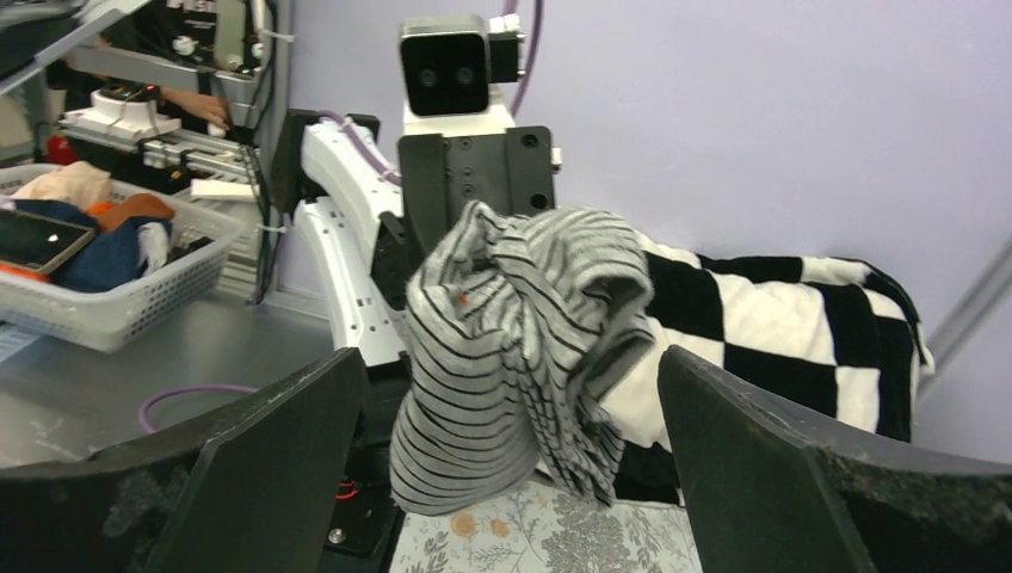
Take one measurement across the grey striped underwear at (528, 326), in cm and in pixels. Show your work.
True span ≈ 9.3 cm
Edge pixels: (511, 487), (540, 214)
Apparent span = √((540 - 511)² + (487 - 214)²) = 275 px
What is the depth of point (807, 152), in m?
0.678
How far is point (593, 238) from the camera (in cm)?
14.5
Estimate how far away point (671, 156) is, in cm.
69.7
